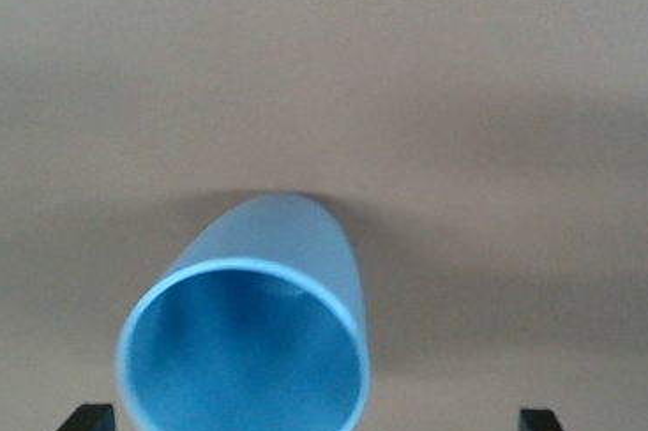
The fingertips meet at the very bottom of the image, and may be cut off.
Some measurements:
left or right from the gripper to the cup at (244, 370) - Left.
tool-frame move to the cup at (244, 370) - Left 3.7 cm, then down 2.8 cm, then forward 10.1 cm.
